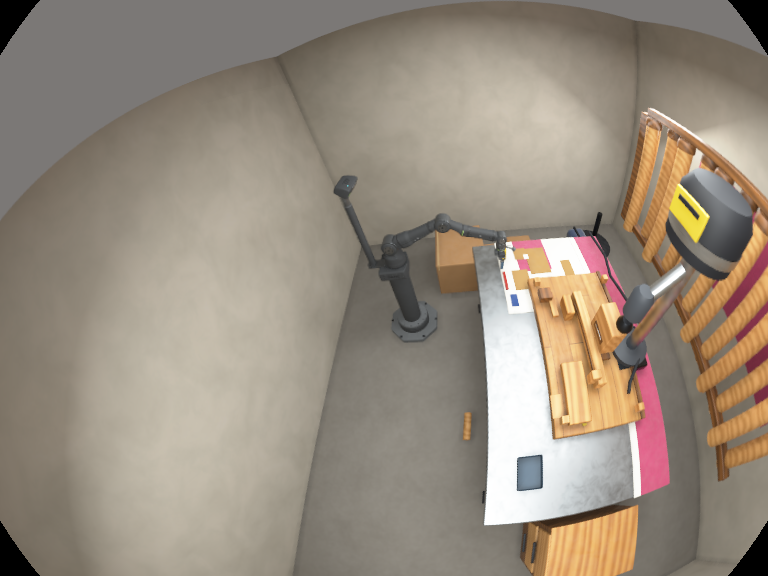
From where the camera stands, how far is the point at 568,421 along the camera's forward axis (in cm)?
96.8

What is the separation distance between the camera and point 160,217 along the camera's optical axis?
0.976 meters

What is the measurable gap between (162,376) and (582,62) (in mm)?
3819

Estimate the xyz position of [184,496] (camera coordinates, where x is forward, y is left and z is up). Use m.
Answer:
(0.814, 1.019, -1.065)

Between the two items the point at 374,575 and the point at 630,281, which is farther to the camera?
the point at 630,281

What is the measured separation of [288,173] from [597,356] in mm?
2558

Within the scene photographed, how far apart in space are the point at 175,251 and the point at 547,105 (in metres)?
3.129

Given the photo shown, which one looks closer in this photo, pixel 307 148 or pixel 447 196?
pixel 307 148

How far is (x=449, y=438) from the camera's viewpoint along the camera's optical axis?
1844 millimetres

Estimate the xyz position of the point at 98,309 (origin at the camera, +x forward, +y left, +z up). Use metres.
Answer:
(0.651, 1.154, -0.087)

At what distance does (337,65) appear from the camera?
185.4cm

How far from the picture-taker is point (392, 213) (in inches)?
124.39

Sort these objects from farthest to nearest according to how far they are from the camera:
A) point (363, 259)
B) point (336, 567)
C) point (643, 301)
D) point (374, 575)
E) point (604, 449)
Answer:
point (363, 259)
point (336, 567)
point (374, 575)
point (604, 449)
point (643, 301)

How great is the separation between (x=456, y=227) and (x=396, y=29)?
1.847 metres

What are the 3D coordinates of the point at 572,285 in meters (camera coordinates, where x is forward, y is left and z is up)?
(1.494, -1.250, 0.017)

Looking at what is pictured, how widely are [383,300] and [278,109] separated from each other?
219.8 centimetres

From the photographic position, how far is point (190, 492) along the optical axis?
858mm

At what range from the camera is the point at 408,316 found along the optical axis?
2.422 meters

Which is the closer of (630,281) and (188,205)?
(188,205)

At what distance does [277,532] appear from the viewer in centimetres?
132.5

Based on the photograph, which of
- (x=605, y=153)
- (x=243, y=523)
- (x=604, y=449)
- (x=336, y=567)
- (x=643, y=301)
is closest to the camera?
(x=643, y=301)

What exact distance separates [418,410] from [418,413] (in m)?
0.026

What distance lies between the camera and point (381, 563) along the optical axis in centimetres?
127.3
